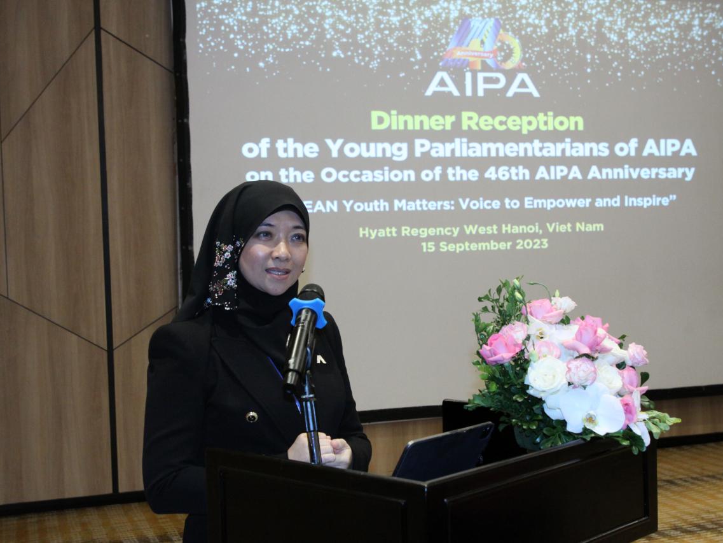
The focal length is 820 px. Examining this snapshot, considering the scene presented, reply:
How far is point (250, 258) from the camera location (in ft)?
6.04

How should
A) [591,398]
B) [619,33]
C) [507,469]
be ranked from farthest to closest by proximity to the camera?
[619,33], [591,398], [507,469]

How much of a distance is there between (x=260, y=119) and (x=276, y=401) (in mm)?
2958

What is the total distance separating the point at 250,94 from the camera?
450 centimetres

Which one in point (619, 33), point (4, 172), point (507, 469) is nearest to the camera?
point (507, 469)

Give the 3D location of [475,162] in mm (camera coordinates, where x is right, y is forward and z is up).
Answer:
(685, 4898, 654)

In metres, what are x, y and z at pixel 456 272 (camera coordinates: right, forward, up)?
(0.57, 4.89, 0.00)

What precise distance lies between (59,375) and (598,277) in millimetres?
3253

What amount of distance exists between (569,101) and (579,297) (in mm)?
1221

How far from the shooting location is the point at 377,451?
4.94 meters

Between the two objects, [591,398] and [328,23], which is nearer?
[591,398]

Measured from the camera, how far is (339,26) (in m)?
4.62

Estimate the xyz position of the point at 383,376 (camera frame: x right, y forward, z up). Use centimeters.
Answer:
(13, 480, -61)

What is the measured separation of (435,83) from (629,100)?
133cm

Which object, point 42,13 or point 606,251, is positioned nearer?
point 42,13

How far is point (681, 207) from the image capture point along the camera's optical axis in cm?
534

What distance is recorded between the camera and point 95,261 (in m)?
4.50

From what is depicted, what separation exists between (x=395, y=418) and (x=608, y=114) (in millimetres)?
2323

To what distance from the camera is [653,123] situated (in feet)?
17.2

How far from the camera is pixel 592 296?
16.9 ft

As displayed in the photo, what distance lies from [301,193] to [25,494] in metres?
2.21

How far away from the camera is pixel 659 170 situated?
5274 mm

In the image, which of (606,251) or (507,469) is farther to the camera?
(606,251)
